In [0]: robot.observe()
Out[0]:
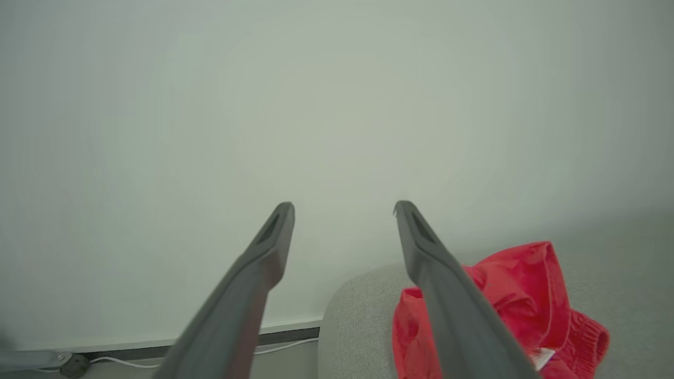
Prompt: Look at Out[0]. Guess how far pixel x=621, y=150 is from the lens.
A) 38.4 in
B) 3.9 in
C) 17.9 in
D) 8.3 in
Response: C) 17.9 in

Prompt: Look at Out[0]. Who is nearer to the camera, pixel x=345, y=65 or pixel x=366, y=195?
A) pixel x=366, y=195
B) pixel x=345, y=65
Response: B) pixel x=345, y=65

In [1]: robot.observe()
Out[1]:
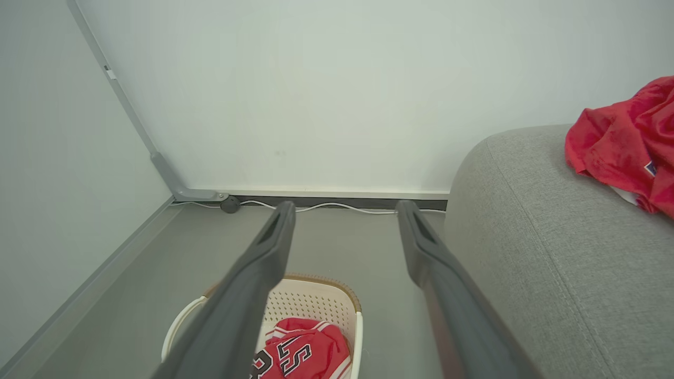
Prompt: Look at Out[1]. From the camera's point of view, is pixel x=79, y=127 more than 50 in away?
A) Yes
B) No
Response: B) No

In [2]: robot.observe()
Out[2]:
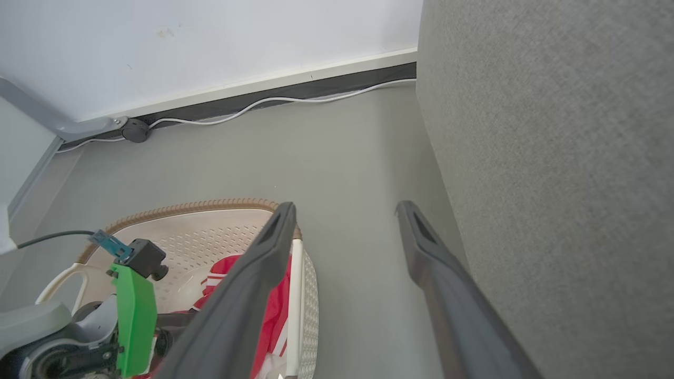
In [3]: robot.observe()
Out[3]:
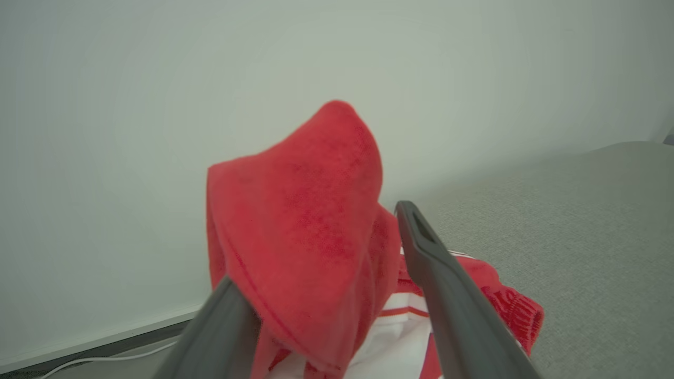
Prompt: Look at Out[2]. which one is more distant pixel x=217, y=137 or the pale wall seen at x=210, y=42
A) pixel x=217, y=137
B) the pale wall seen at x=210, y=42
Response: A) pixel x=217, y=137

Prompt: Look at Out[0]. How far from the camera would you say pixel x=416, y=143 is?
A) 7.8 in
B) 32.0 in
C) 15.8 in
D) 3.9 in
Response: C) 15.8 in

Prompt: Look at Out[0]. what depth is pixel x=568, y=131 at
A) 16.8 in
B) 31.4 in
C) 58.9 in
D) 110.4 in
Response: A) 16.8 in

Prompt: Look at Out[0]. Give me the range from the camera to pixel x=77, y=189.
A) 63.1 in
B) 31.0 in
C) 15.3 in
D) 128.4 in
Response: C) 15.3 in

